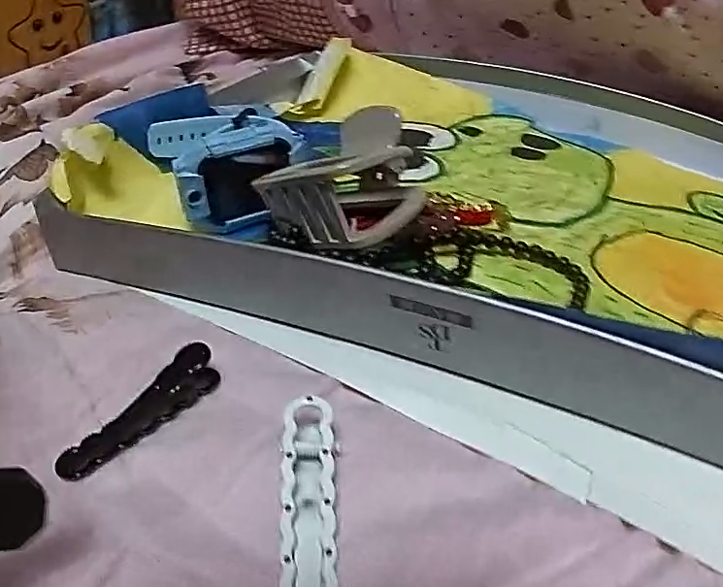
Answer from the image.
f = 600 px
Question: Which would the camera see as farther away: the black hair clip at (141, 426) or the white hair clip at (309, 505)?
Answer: The black hair clip is the more distant one.

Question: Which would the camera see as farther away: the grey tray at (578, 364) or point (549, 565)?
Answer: The grey tray at (578, 364) is the more distant one.

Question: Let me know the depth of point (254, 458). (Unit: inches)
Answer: It's roughly 5.9 inches from the lens.

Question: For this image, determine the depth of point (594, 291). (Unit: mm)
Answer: I'd say 209 millimeters.

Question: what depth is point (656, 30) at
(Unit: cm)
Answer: The camera is 28.9 centimeters from point (656, 30).

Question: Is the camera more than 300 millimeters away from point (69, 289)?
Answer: nope

